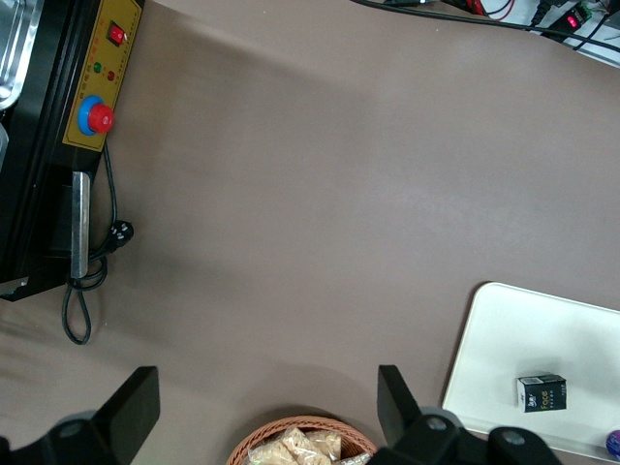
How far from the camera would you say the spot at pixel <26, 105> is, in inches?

16.5 inches

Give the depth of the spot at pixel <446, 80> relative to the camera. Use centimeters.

58.5 centimeters

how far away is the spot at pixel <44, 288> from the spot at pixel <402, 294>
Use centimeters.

52.9 centimeters

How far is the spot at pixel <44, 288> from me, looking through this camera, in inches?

20.3 inches

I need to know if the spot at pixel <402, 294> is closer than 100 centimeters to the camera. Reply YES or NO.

YES

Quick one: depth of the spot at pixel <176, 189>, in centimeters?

58.7 centimeters

